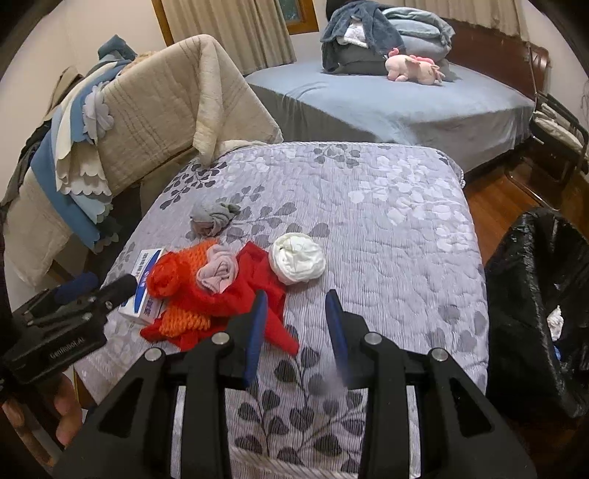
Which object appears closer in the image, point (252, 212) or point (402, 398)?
point (402, 398)

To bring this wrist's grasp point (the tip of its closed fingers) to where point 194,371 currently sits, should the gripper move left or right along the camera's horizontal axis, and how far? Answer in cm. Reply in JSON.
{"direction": "left", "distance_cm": 3.4}

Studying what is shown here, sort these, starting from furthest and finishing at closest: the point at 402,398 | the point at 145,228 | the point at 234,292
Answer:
the point at 145,228
the point at 234,292
the point at 402,398

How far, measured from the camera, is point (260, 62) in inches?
71.07

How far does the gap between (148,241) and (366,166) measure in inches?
15.54

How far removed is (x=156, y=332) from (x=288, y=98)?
1.08 metres

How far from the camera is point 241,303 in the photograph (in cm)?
17.4

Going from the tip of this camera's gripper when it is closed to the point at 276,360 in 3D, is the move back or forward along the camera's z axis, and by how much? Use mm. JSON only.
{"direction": "forward", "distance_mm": 63}

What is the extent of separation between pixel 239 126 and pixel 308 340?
539 mm

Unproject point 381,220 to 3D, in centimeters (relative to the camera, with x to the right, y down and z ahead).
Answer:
(10.7, -2.6, 26.8)

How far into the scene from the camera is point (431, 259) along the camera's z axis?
220 millimetres

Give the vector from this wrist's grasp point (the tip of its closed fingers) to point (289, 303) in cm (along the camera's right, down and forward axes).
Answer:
(-0.7, 2.7, 9.9)

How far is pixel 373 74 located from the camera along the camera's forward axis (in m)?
0.98

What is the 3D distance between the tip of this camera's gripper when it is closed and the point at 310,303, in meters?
0.10

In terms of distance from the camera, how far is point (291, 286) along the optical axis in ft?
0.79

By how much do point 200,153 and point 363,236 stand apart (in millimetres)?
352

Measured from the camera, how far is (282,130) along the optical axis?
1.19m

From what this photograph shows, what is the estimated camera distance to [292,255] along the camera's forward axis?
21.0cm

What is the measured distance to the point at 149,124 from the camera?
39.8 centimetres

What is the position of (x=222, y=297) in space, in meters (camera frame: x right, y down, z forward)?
(-0.063, 0.048, 0.185)

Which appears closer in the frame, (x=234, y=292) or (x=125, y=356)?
(x=234, y=292)

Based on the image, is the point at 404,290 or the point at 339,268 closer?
the point at 404,290

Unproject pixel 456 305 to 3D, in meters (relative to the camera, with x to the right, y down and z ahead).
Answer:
(0.163, 0.065, 0.180)

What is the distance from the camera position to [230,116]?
49.5 centimetres

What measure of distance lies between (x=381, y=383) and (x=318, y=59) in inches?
93.51

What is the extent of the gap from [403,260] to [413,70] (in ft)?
3.68

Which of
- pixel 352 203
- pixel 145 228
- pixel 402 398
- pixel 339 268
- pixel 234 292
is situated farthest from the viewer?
pixel 145 228
